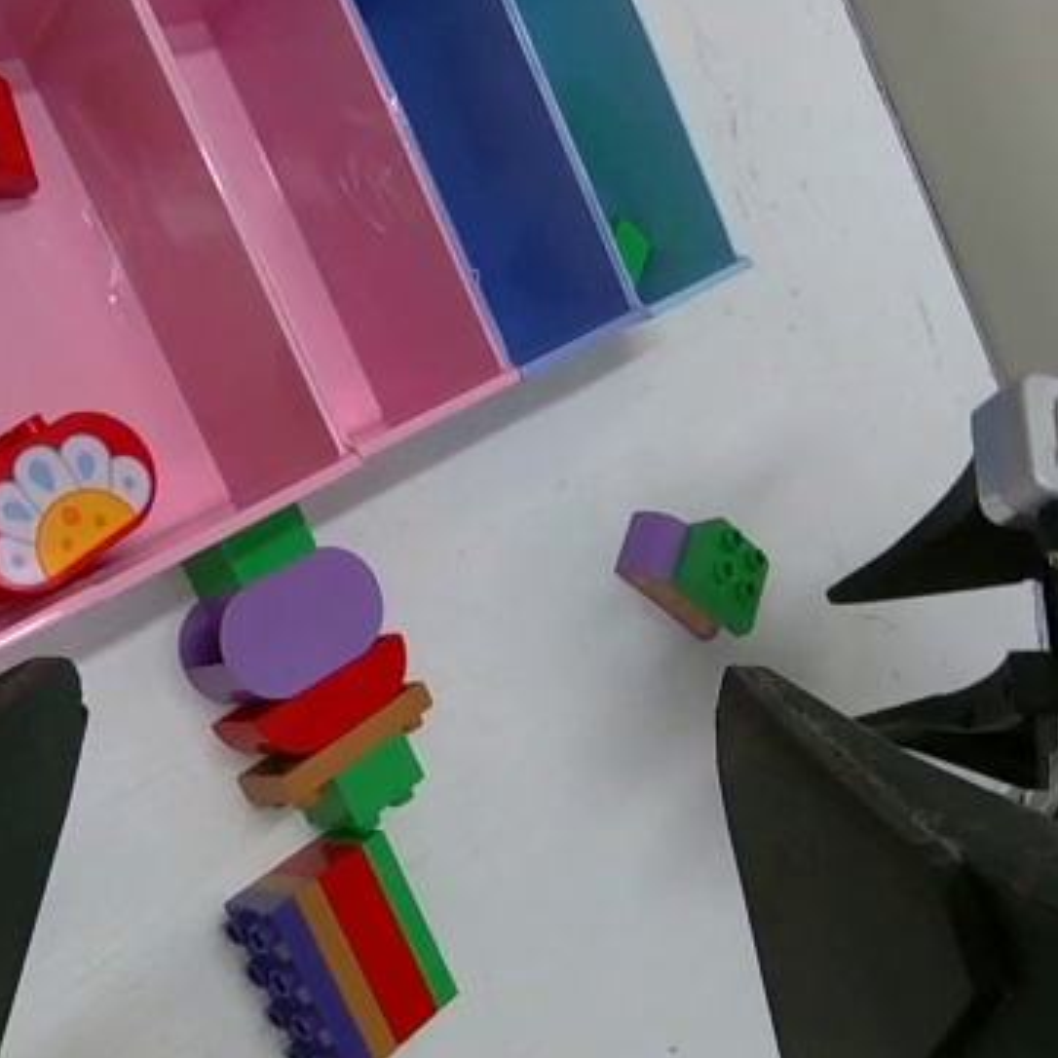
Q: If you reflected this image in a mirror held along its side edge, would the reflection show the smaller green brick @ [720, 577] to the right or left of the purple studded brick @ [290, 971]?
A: left
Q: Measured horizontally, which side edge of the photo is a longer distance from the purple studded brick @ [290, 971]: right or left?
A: right
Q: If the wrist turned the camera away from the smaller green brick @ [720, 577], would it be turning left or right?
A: left
